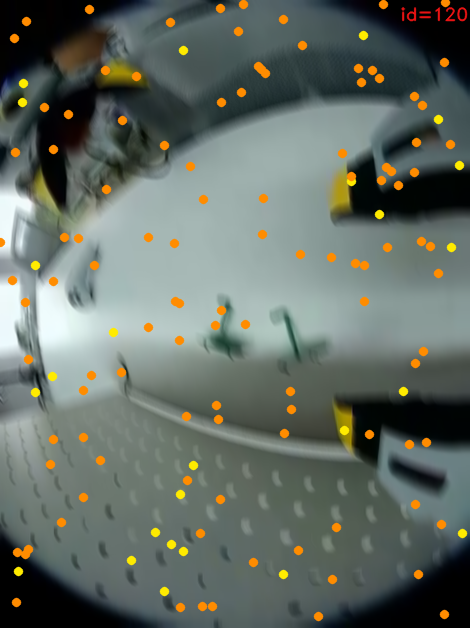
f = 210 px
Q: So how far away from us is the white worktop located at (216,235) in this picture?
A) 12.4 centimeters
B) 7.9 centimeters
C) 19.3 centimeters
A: C
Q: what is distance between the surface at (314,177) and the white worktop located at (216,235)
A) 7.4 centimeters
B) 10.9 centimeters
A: B
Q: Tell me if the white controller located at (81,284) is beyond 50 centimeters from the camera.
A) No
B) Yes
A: A
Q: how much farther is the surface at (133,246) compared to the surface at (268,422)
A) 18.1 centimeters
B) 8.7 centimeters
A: B
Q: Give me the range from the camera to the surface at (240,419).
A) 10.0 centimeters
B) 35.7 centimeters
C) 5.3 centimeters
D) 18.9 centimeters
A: D
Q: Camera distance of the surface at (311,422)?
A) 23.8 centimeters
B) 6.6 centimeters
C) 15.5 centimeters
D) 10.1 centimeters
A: C
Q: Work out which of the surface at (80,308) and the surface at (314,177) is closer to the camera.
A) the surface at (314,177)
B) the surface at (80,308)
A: A
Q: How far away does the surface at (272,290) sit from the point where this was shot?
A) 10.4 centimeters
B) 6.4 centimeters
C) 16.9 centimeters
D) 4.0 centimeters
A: C
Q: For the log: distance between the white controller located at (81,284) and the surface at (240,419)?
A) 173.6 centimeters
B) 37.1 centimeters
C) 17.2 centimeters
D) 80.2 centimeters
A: B
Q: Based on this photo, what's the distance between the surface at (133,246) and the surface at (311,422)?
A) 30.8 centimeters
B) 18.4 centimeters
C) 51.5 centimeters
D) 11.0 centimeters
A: A
